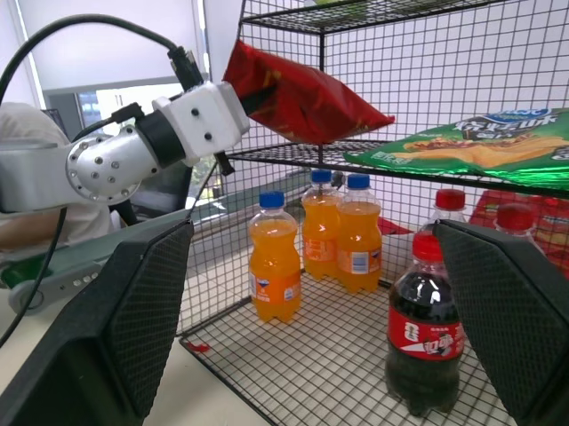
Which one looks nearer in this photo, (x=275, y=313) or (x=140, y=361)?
(x=140, y=361)

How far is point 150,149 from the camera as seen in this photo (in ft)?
0.88

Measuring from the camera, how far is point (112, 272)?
0.07 metres

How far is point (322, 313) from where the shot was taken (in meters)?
0.44

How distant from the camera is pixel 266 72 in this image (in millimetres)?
285

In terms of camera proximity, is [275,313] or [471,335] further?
[275,313]

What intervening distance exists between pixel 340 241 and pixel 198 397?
0.25m

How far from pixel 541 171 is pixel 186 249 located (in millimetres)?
187

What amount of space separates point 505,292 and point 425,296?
0.700ft

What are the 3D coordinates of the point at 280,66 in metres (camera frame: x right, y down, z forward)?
(-0.001, -0.119, 0.286)

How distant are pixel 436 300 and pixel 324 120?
0.594ft

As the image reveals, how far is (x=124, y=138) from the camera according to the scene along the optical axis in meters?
0.26

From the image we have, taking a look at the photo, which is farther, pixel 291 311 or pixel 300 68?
pixel 291 311

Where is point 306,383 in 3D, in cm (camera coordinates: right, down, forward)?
(2.3, 16.5, 33.6)

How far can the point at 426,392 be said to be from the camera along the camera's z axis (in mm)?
286

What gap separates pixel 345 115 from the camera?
0.33 m

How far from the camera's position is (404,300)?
0.28 metres
